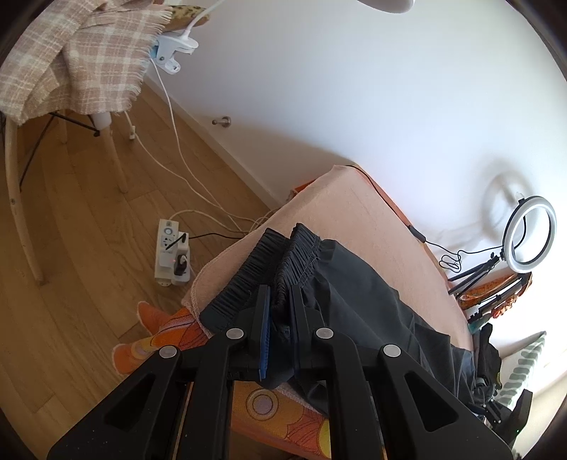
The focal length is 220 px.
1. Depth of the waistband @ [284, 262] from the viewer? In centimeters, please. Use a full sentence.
In this image, the depth of the waistband @ [284, 262] is roughly 15.9cm.
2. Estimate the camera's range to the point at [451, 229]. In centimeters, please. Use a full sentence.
Relative to the camera, the point at [451, 229] sits at a depth of 53.4cm.
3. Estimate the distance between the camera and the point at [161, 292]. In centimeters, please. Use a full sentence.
The point at [161, 292] lies at roughly 43.7cm from the camera.
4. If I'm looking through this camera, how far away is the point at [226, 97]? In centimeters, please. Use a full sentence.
The picture puts the point at [226, 97] at a depth of 71.2cm.
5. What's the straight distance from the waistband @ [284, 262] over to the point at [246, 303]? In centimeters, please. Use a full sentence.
In the real scene, the waistband @ [284, 262] and the point at [246, 303] are separated by 4.2cm, point to point.
